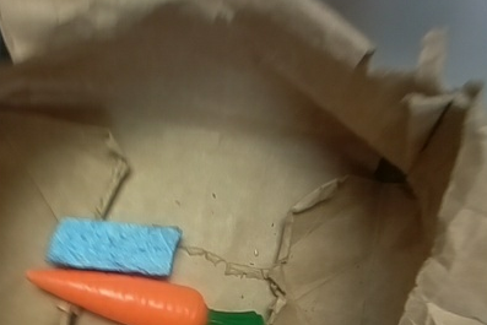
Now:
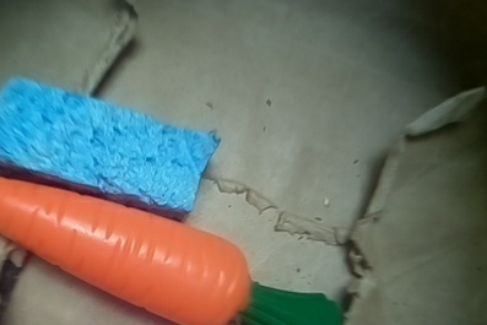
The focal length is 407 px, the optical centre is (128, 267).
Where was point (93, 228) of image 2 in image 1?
[115, 293]
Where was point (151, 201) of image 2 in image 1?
[145, 272]
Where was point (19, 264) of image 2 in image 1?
[77, 313]
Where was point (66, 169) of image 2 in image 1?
[97, 262]
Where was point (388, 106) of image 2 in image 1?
[290, 187]
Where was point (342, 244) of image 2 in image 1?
[266, 279]
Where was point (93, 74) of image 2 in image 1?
[105, 198]
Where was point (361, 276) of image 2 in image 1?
[278, 297]
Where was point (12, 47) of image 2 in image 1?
[56, 183]
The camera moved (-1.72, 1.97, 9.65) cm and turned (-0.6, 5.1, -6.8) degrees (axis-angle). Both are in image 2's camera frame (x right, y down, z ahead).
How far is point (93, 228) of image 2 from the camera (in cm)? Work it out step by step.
In image 1: (115, 293)
Lens distortion: small
Without the rotation = (115, 293) rotated by (0.6, -5.1, 6.8) degrees = (76, 285)
Shift in y = 285 − 228 = 57 px
Pixels from centre = 285 − 267 = 18 px
Depth = (focal length × move down − pixels from centre × move ahead) / shift = (407 × 1.97 − 18 × 9.65) / 57 = (801.79 − 173.7) / 57 = 628.09 / 57 = 11.0 cm
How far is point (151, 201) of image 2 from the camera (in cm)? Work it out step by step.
In image 1: (145, 272)
Lens distortion: small
Without the rotation = (145, 272) rotated by (0.6, -5.1, 6.8) degrees = (108, 268)
Shift in y = 268 − 201 = 67 px
Pixels from centre = 268 − 267 = 1 px
Depth = (focal length × move down − pixels from centre × move ahead) / shift = (407 × 1.97 − 1 × 9.65) / 67 = (801.79 − 9.65) / 67 = 792.14 / 67 = 11.8 cm
